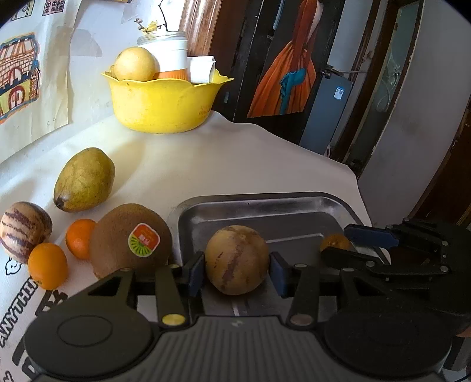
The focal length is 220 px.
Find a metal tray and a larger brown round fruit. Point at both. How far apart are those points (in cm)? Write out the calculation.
Metal tray: pixel (293, 223), depth ≈ 22.2 cm
Larger brown round fruit: pixel (236, 254), depth ≈ 13.8 cm
Difference across the image ≈ 6.0 cm
Depth difference = 22.2 − 13.8 = 8.4 cm
Total distance = √(difference across the image² + depth difference²) = √(6.0² + 8.4²) = 10.3 cm
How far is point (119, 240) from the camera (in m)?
0.115
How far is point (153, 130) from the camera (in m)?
0.299
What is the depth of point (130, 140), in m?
0.290
